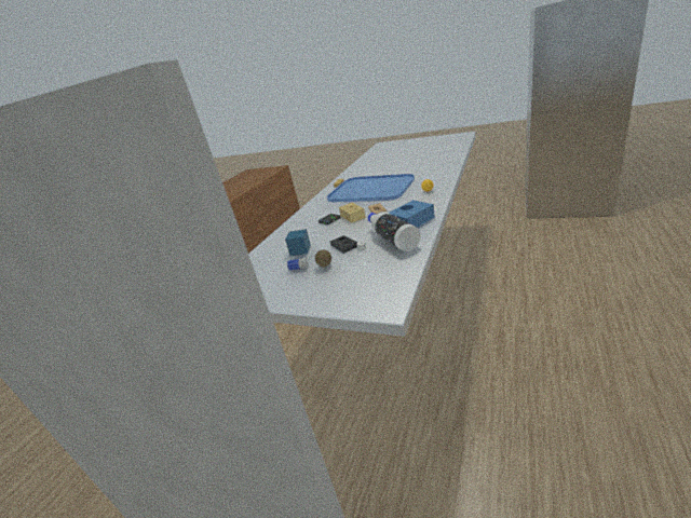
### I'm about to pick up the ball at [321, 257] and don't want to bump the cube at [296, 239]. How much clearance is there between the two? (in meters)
0.080

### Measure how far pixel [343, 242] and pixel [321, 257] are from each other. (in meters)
0.123

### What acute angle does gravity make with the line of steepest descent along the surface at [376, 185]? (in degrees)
90

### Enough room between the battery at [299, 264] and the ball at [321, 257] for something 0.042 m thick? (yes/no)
no

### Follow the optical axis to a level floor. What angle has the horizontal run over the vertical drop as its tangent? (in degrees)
62

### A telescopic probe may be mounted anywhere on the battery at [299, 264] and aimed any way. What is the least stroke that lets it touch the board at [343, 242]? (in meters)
0.094

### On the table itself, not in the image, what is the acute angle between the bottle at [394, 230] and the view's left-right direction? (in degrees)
65

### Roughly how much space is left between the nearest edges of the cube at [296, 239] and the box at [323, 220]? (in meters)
0.131

